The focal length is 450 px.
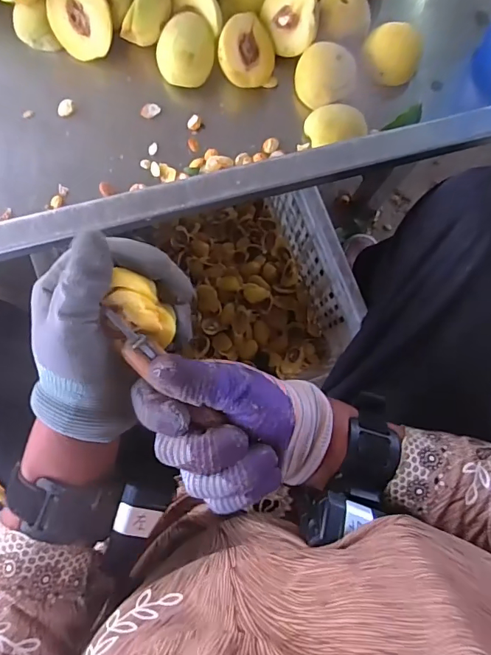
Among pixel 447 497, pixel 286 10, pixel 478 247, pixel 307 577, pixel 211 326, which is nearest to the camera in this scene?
pixel 307 577

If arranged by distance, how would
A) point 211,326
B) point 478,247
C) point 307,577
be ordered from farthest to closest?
point 211,326
point 478,247
point 307,577

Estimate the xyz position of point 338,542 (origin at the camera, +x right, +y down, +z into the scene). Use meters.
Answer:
(0.057, 0.133, 0.279)

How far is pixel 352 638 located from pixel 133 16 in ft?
1.614

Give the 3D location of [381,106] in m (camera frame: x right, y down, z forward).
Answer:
(0.138, -0.225, 0.458)

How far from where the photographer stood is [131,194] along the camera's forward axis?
14.80 inches

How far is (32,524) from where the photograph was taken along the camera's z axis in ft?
0.897

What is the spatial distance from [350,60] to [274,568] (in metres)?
0.425

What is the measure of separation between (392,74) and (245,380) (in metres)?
0.347

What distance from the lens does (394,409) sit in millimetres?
405

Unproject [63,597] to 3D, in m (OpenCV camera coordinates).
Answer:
(-0.115, 0.169, 0.283)

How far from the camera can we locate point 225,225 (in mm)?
756

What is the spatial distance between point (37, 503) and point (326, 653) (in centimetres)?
18.3

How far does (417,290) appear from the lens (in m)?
0.384

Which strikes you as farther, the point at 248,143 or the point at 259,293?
the point at 259,293

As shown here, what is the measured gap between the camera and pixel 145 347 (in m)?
0.264

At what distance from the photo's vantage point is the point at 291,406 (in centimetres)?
28.4

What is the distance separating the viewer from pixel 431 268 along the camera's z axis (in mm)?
376

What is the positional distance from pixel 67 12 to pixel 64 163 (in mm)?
136

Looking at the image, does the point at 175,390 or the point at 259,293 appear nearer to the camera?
the point at 175,390

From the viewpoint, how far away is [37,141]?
1.434 feet

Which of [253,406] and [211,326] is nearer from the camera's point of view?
[253,406]

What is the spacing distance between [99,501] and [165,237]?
1.726ft
